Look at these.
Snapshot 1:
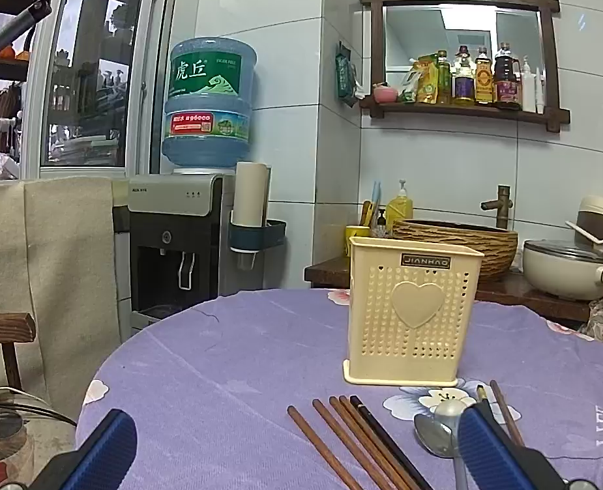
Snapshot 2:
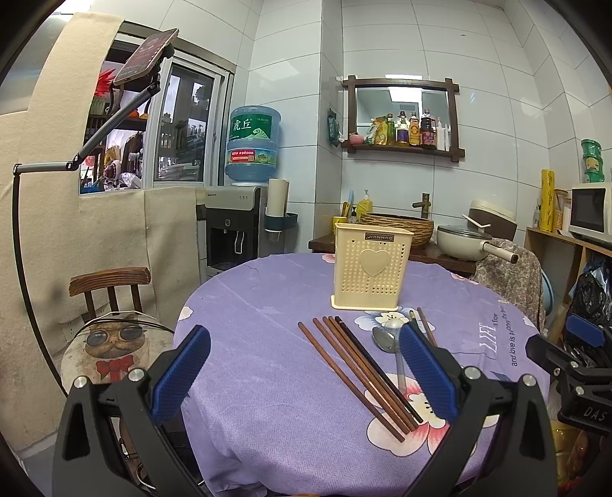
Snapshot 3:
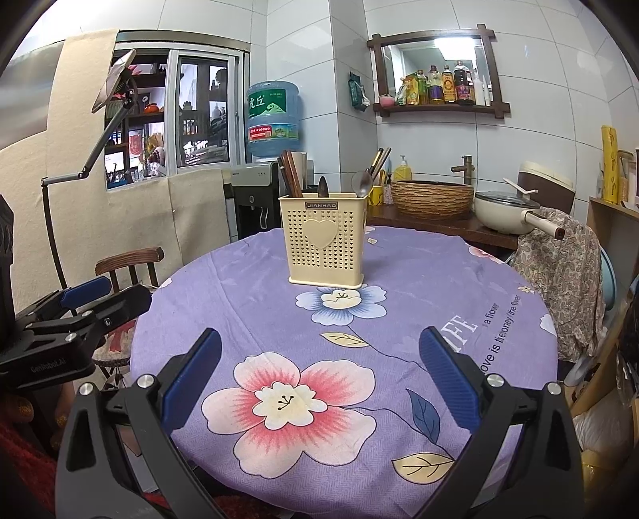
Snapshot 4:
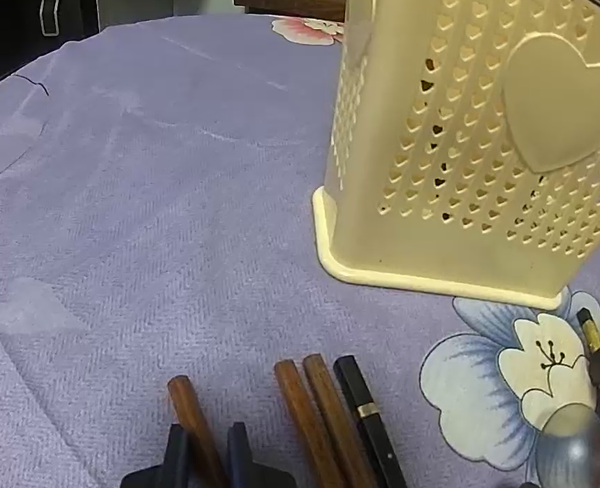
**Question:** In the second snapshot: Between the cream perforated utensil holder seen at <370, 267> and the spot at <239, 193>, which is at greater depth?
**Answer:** spot at <239, 193>

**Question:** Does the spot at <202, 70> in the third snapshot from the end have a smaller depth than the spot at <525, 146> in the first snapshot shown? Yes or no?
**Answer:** Yes.

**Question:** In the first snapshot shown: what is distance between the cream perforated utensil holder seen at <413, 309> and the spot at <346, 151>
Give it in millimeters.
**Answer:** 1058

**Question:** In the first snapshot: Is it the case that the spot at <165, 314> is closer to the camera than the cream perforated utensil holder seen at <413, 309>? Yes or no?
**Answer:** No.

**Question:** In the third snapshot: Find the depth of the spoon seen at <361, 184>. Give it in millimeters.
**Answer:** 386

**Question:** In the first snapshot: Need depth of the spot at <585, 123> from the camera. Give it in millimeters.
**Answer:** 1145

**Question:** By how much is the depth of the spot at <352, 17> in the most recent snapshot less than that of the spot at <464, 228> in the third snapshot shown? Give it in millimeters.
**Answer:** 648

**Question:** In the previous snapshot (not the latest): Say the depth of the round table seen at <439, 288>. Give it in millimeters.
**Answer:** 390

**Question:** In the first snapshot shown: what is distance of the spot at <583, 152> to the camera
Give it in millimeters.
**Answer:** 1161

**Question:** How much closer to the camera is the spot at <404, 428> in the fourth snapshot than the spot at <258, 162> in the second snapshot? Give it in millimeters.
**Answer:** 885

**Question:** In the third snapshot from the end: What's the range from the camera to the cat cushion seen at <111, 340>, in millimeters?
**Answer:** 386

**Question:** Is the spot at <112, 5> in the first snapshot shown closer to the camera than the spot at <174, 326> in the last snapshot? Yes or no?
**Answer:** No.

